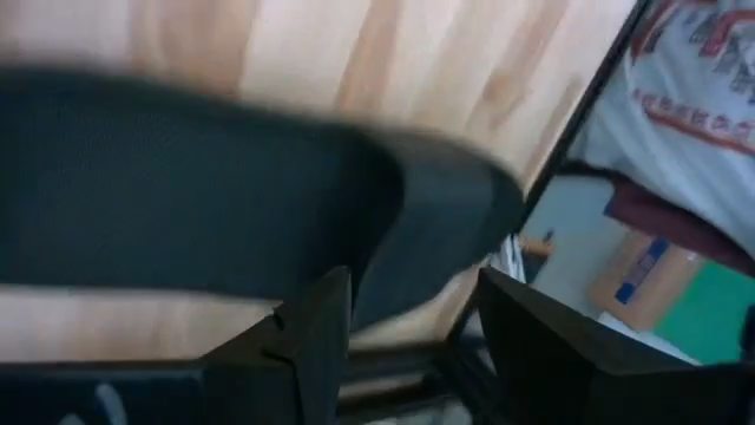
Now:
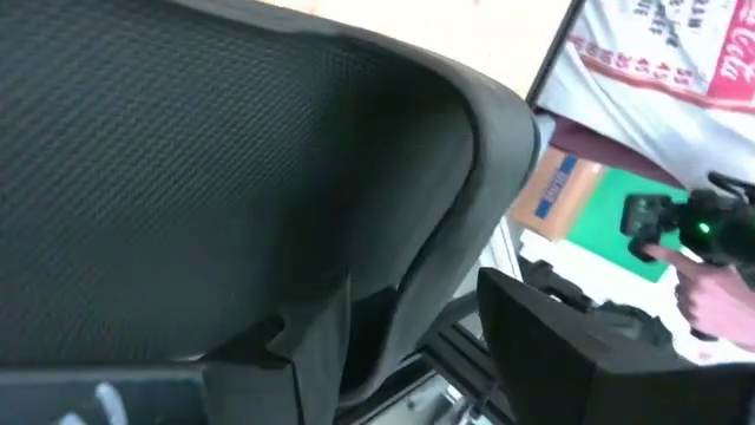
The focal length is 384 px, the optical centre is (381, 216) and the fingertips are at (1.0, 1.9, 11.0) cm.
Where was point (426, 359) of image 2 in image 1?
[442, 380]
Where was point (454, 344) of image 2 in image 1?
[469, 369]
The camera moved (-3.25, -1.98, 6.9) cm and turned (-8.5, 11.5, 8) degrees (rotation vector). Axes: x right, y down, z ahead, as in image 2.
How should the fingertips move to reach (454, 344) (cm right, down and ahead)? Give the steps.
In image 1: (469, 369)
Lens distortion: small
With the camera's turn undone = (469, 369) rotated by (8.5, -11.5, -8) degrees = (404, 296)
Parallax in x = 404 − 454 = -50 px
Pixels from centre = 404 − 381 = 23 px
Depth = (focal length × move right − pixels from centre × move ahead) / parallax = (384 × (-3.25) − 23 × 6.9) / (-50) = (-1248 − 158.7) / (-50) = -1406.7 / (-50) = 28.1 cm
Right of the camera = (x − centre x) × depth / focal length = (454 − 381) × 28.1 / 384 = 5.3 cm
Down from the camera = (y − centre y) × depth / focal length = (344 − 216) × 28.1 / 384 = 9.4 cm
Offset = (right, down, depth) − fingertips = (5.3, 9.4, 28.1) − (1.0, 1.9, 11.0) = (4.3, 7.5, 17.1) cm
Between the fingers? no
